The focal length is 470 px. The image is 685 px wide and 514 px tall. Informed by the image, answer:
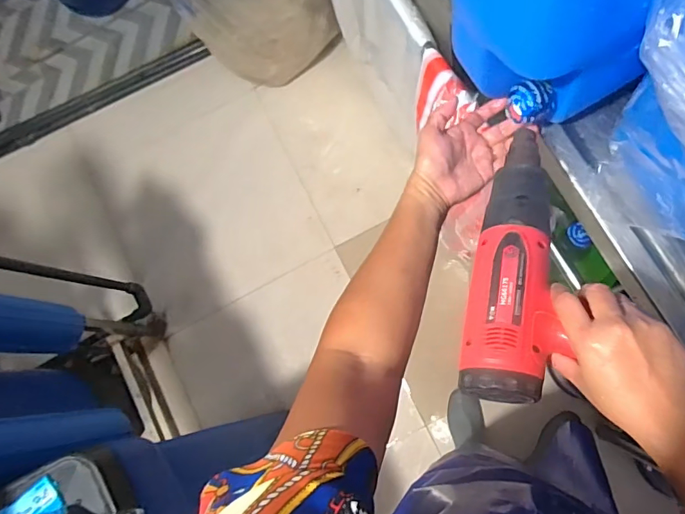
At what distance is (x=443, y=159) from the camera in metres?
0.514

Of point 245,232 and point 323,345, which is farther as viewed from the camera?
point 245,232

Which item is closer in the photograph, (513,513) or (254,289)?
(513,513)

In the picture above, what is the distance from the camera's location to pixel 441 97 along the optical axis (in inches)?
35.89

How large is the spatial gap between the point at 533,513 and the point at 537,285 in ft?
0.597

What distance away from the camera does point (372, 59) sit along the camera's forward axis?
123.4 centimetres

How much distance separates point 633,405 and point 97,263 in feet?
5.480

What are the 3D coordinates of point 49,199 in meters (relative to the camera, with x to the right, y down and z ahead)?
(-0.919, -0.168, 1.756)

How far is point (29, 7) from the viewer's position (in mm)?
1906

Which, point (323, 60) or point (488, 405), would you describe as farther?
point (323, 60)

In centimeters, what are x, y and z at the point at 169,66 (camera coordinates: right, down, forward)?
(-54.1, -61.4, 176.2)

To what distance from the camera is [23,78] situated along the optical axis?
185.7 cm

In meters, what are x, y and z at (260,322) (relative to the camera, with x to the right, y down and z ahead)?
(-0.242, 0.215, 1.544)

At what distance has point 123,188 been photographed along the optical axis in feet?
5.747

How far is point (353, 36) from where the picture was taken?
1.376 metres

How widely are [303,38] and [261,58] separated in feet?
0.443

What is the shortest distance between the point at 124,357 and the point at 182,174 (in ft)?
2.044

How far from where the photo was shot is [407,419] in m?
1.352

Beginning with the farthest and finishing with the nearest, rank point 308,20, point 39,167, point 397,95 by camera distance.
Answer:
point 39,167 > point 308,20 > point 397,95

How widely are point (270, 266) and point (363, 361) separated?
1190mm

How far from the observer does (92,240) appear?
1703mm

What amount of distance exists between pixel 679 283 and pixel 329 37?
4.385 feet

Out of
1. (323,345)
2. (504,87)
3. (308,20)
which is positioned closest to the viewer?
(323,345)
